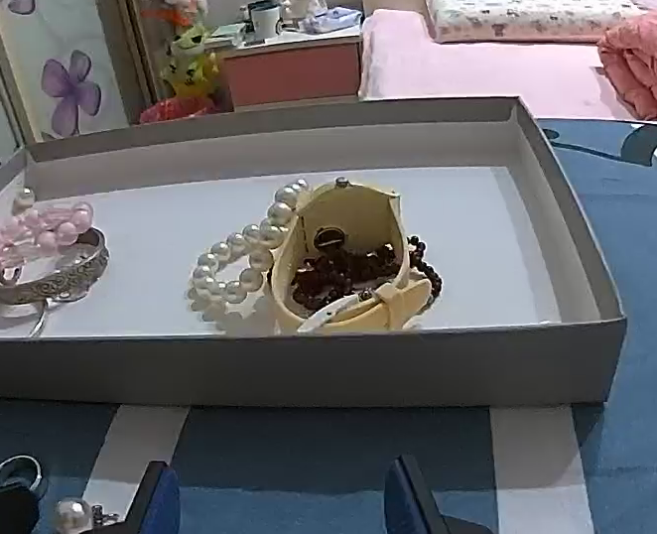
The photo places the spot at <637, 234> at a depth of 27.1 cm.
The difference in camera distance, the spot at <294, 163> minus the spot at <7, 532>, is 20.8 cm.
The spot at <92, 93> appears at a camera distance of 190.9 cm.
The spot at <449, 176> lies at roughly 33.4 cm from the camera.
